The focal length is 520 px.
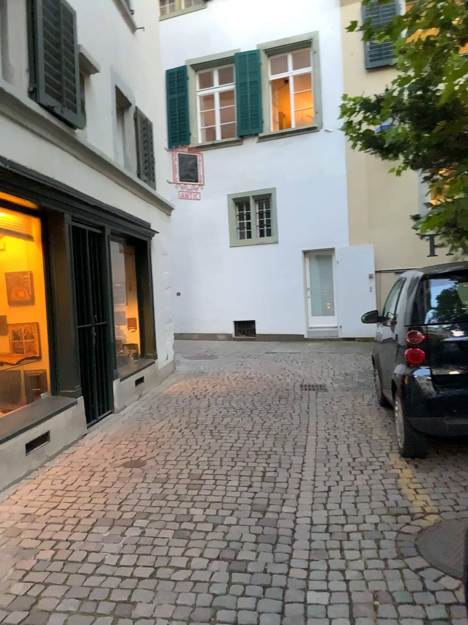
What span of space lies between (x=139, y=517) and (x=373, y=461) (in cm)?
189

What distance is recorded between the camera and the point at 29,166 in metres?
4.13

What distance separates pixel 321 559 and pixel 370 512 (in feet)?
2.07

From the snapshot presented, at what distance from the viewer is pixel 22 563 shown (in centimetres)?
267

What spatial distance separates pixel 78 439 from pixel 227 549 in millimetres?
2476

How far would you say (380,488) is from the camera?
11.6ft

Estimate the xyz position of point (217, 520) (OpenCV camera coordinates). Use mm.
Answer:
(-97, 1298, 3160)

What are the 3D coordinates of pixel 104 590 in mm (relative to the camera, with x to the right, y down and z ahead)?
(-600, 1332, 2439)

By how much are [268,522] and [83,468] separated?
1.67 metres

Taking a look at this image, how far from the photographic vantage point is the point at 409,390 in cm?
394

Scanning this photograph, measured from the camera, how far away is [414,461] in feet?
13.3

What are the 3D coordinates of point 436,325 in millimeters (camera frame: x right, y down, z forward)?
(1528, 143, 3916)

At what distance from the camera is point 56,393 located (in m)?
4.93

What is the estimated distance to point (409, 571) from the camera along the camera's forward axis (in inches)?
99.0

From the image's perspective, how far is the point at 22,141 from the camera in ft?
13.8

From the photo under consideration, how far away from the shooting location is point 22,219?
4.50 metres
